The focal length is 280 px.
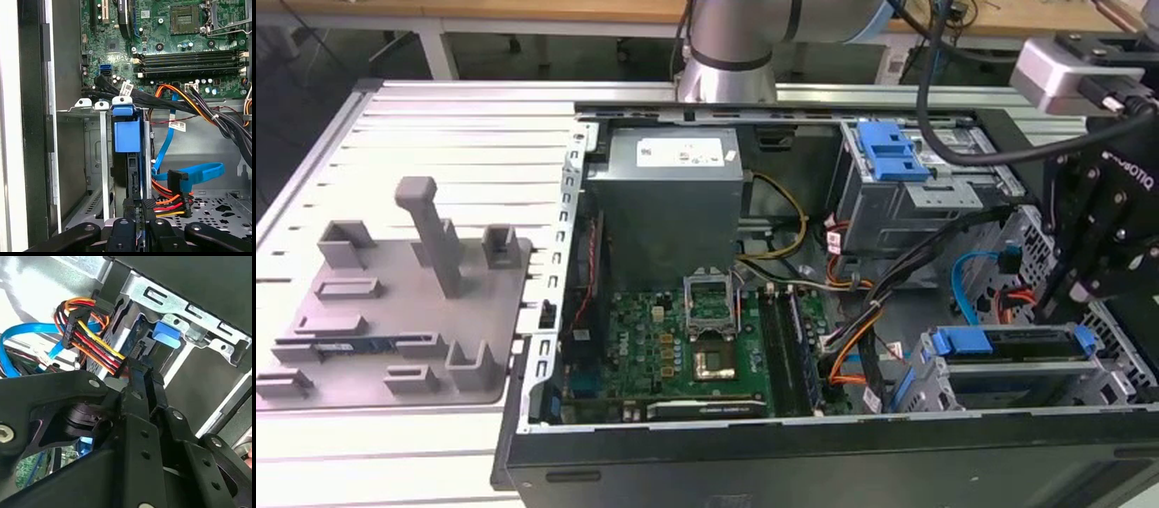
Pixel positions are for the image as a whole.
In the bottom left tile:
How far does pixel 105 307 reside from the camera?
0.142 m

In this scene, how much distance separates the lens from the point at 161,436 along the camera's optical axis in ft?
0.386

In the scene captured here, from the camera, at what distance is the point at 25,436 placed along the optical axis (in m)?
0.072

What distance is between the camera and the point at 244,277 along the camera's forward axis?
0.140m

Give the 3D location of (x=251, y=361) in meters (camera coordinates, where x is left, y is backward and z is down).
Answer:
(-0.075, -0.168, -0.012)

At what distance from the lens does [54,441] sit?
107mm

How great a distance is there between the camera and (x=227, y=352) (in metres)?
0.177

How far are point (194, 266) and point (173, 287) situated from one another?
0.013 meters

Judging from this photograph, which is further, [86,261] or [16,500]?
[86,261]

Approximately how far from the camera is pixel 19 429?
0.072 m

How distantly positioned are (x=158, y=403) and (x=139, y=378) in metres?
0.016

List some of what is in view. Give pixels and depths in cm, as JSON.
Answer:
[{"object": "disk", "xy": [167, 337], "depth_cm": 16.3}]

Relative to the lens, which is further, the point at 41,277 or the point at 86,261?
the point at 41,277

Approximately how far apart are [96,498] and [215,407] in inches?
5.64

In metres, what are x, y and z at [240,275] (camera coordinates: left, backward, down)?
(-0.056, -0.139, -0.053)

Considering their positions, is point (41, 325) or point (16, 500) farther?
point (41, 325)

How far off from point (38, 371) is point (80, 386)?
0.193 m

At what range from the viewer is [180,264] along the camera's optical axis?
13.4 cm
